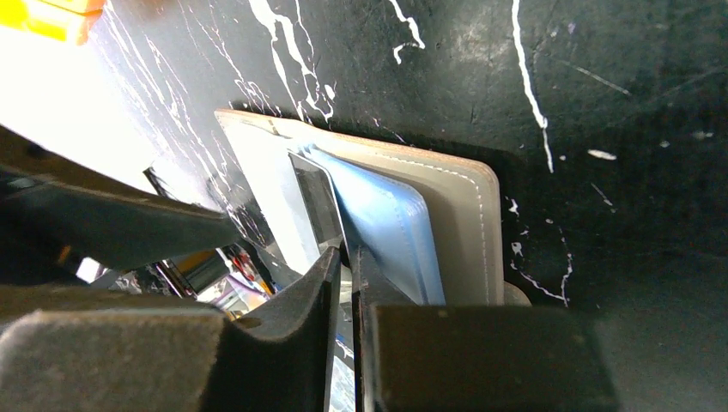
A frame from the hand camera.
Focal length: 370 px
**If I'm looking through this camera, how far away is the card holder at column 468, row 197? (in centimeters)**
The depth is 9.4 cm.

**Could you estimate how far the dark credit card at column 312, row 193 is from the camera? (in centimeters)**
Somewhere near 15.4 cm.

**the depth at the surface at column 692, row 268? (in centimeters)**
Looks like 6.7 cm.

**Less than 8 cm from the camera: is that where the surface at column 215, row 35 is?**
no

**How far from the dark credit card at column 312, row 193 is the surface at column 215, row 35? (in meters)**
Estimated: 0.078 m.

